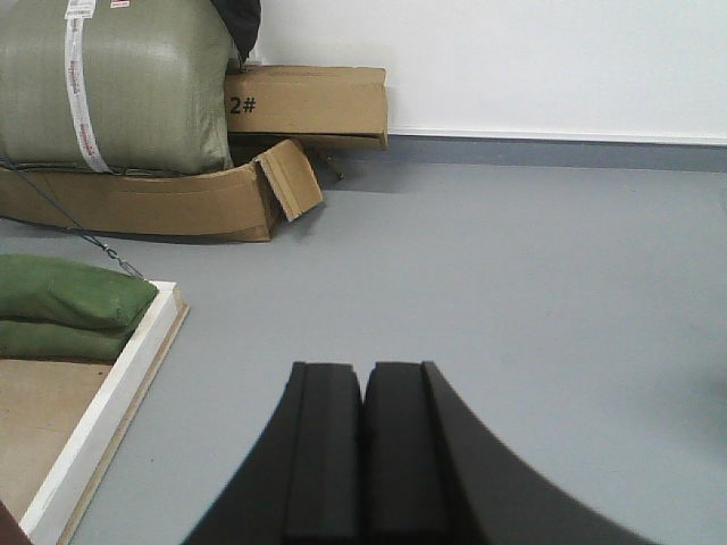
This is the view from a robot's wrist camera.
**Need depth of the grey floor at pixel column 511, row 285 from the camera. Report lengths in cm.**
154.4 cm

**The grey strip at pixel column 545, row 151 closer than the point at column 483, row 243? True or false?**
false

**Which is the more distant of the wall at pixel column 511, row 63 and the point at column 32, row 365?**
the wall at pixel column 511, row 63

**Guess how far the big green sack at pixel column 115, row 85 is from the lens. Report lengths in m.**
1.461 m

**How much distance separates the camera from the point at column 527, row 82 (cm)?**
191.7 cm

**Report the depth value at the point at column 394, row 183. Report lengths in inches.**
78.8 in

